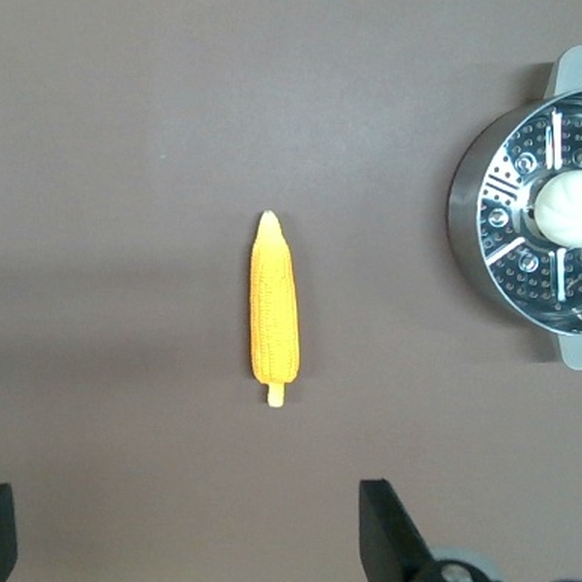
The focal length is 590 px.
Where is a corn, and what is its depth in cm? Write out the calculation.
Pixel: (271, 319)
Opposite edges: (269, 210), (277, 407)
Apparent span = √((277 - 269)² + (407 - 210)²) = 197 px
Physical span ≈ 21.6 cm
Depth = focal length × physical span / apparent span = 590 × 21.6 / 197 = 64.7 cm
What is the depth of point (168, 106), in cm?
61.6
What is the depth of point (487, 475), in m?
0.672
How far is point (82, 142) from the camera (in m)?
0.623
